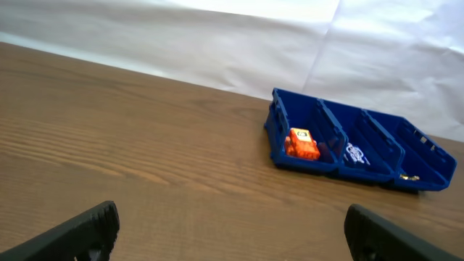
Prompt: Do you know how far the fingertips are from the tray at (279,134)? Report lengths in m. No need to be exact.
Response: 0.32 metres

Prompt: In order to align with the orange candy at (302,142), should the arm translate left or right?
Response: right

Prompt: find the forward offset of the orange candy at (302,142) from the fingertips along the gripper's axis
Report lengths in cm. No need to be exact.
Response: 28 centimetres

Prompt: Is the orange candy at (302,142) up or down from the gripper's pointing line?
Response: down

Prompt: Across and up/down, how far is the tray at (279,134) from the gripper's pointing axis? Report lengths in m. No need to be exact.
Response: right: 0.07 metres; down: 0.11 metres

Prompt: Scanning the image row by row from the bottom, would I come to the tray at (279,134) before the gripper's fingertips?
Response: no

